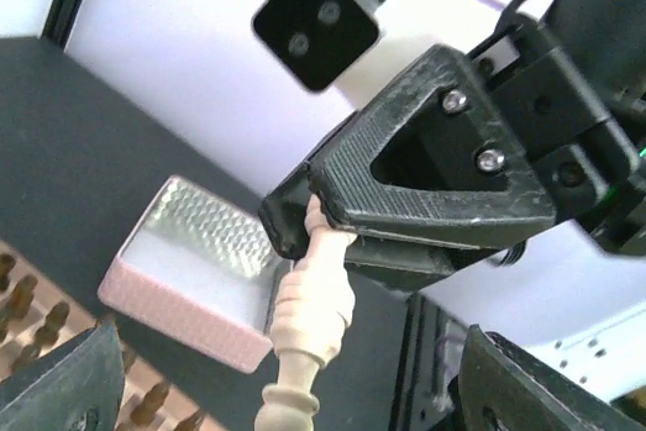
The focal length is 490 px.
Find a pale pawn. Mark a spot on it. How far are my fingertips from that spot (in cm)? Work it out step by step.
Where the fingertips would meet: at (293, 356), depth: about 9.6 cm
Pale pawn: at (314, 303), depth: about 10.1 cm
Forward = object depth - fingertip depth = 10.1 - 9.6 = 0.5 cm
Right of the fingertips: about 0.4 cm
Down from the fingertips: about -0.9 cm
Total distance = sqrt(forward^2 + right^2 + down^2) = sqrt(0.5^2 + 0.4^2 + (-0.9)^2) = 1.1 cm
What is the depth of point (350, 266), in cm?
13.4
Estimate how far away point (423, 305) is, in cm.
73.5
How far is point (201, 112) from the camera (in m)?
0.78
